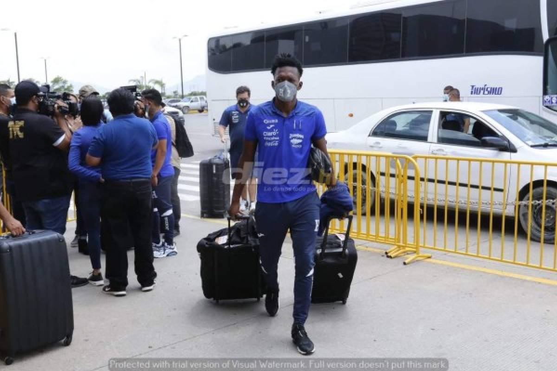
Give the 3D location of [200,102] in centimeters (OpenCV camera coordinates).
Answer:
(-711, -760, 5613)

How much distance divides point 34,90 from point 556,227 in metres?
5.03

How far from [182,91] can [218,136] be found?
4711cm

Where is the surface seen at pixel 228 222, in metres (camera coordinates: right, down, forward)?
(-0.39, 0.29, 4.85)

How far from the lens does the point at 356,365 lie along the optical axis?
3.94 m

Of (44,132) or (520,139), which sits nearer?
(44,132)

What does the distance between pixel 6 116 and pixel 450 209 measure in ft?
20.0

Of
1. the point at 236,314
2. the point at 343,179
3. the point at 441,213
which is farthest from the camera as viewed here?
the point at 441,213

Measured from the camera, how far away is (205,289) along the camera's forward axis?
5.09 metres

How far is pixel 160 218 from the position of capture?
6887 mm

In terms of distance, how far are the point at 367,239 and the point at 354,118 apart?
29.9 feet

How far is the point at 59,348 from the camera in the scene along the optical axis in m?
4.26

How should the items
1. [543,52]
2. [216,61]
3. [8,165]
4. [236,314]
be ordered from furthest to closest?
[216,61]
[543,52]
[8,165]
[236,314]

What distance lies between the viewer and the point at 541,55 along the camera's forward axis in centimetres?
1190

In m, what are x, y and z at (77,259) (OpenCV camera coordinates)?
(-2.21, 0.82, 6.77)

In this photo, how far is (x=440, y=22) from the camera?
1361 cm

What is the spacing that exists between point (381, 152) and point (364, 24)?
7.46 meters

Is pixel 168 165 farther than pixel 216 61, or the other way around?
pixel 216 61

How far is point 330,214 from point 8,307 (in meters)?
2.41

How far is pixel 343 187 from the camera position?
4.84 m

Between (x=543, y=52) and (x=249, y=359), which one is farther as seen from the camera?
(x=543, y=52)

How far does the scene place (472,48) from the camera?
1314 centimetres

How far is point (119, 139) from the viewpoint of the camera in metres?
5.14
